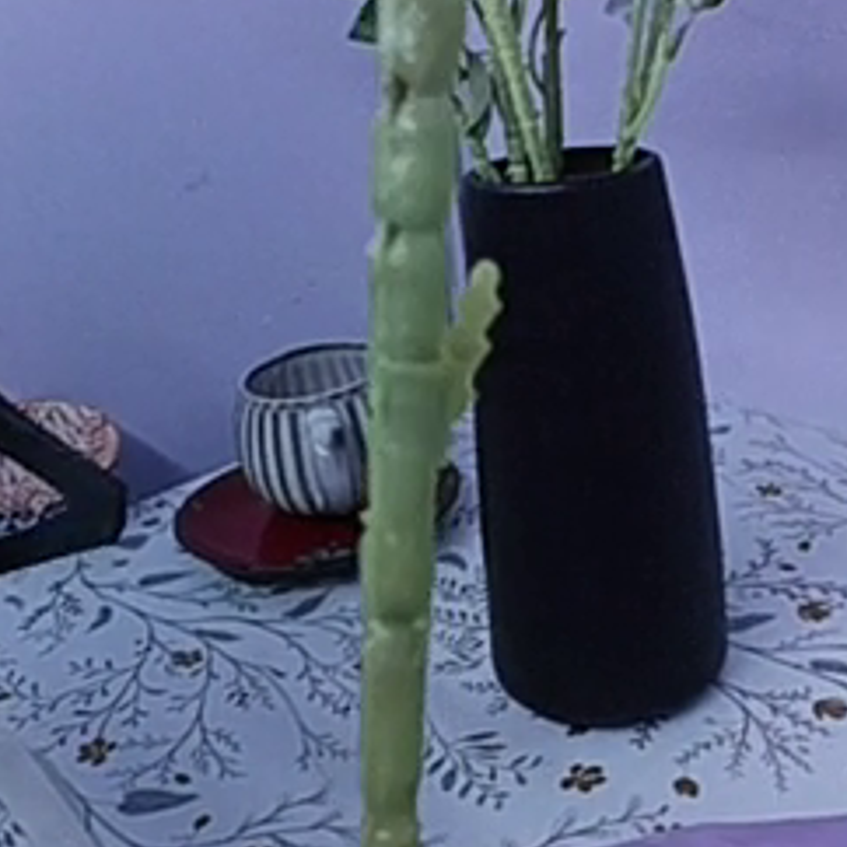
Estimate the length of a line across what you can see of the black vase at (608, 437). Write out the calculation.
Actual size ≈ 8.5 cm
Endpoints: (479, 448), (709, 430)
Apparent size = √((709 - 479)² + (448 - 430)²) = 231 px
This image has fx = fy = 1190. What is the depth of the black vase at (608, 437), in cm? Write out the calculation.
Distance = focal length · actual size / apparent size = 1190 · 8.5 / 231 = 43.8 cm
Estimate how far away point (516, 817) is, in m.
0.420
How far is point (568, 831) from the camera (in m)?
0.409
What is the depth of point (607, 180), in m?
0.379
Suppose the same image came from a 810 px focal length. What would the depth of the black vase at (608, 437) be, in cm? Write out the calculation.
Distance = focal length · actual size / apparent size = 810 · 8.5 / 231 = 29.8 cm
